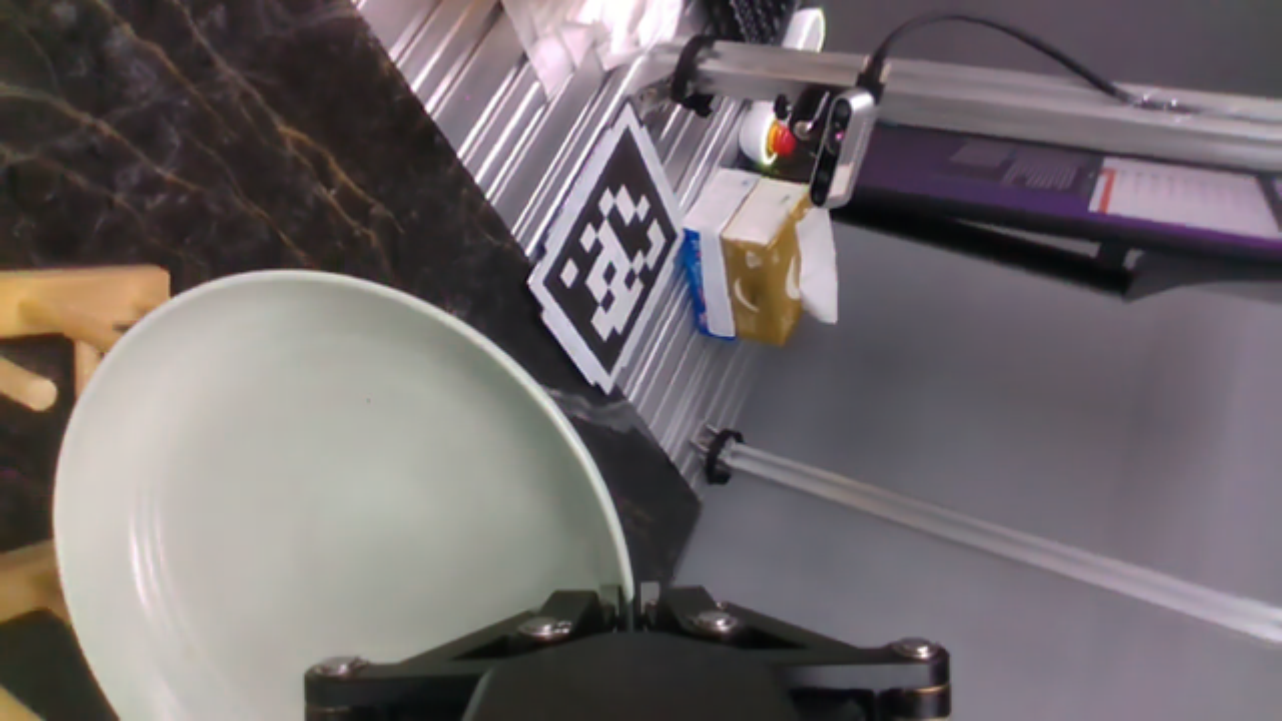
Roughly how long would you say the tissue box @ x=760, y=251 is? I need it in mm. 154
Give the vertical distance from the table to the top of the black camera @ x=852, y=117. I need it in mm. 191
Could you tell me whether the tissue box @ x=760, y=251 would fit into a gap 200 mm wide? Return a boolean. true
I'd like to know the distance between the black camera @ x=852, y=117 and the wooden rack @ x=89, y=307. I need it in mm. 449
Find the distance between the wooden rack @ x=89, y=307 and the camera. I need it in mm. 347
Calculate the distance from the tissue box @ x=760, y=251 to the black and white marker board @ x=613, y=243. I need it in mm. 152
